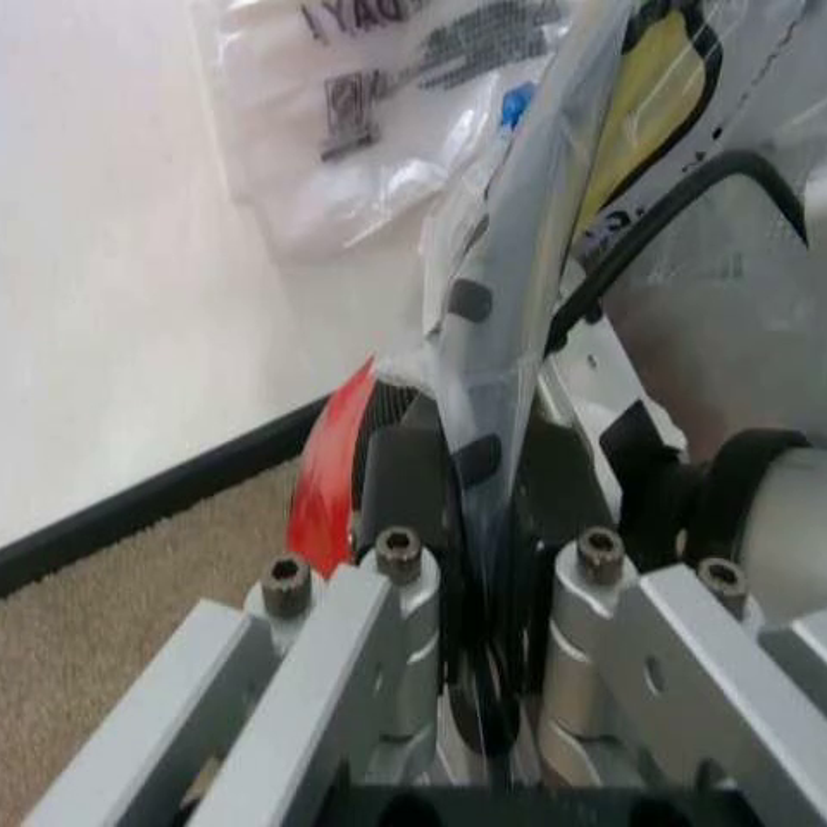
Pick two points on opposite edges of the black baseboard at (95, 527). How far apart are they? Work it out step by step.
True span ≈ 3.8 cm
Endpoints: (87, 509), (104, 547)
Span in pixels = √((104 - 87)² + (547 - 509)²) = 42 px
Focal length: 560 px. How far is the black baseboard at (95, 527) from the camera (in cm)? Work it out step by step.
Distance from the camera = focal length · true span / span in pixels = 560 · 3.8 / 42 = 50.7 cm
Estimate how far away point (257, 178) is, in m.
0.36
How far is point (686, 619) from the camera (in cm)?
7.0
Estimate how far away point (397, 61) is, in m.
0.36
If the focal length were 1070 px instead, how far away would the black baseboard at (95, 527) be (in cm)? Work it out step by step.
Distance from the camera = focal length · true span / span in pixels = 1070 · 3.8 / 42 = 96.8 cm
